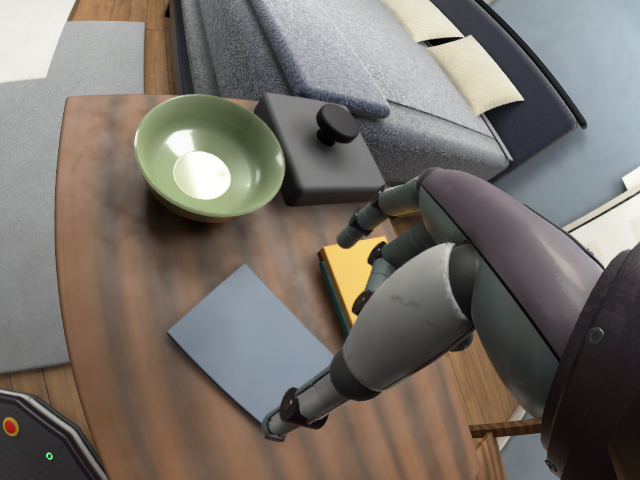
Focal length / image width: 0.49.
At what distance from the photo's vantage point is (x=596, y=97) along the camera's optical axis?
4.141 feet

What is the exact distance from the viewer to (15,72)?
2.850 ft

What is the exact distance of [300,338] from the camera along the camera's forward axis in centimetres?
27.8

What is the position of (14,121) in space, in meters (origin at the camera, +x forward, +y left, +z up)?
(0.830, 1.308, 0.507)

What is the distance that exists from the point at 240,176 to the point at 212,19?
1129 mm

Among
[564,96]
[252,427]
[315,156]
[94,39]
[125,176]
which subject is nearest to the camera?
[252,427]

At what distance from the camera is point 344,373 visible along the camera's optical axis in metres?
0.101

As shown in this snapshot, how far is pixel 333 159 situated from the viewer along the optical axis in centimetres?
36.0

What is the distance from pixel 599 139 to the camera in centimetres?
131.2

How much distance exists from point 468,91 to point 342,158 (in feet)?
5.427

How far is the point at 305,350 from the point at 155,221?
0.589 feet

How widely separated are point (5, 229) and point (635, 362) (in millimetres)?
1335

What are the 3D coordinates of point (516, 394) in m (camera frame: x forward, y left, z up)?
(0.057, -0.045, -0.035)

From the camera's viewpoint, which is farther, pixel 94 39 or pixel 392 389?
pixel 94 39

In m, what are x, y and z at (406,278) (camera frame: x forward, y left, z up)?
(0.086, -0.024, -0.011)

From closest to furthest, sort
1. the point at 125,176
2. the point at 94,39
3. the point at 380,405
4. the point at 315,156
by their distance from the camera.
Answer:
the point at 125,176 → the point at 380,405 → the point at 315,156 → the point at 94,39

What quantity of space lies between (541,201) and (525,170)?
0.233 m

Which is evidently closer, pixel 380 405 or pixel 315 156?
pixel 380 405

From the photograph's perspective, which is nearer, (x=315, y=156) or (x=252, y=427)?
(x=252, y=427)

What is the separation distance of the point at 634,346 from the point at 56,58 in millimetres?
1972

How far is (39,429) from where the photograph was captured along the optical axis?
0.439m

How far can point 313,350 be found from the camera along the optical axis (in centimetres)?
28.0

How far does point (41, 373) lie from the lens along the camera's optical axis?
0.654 m
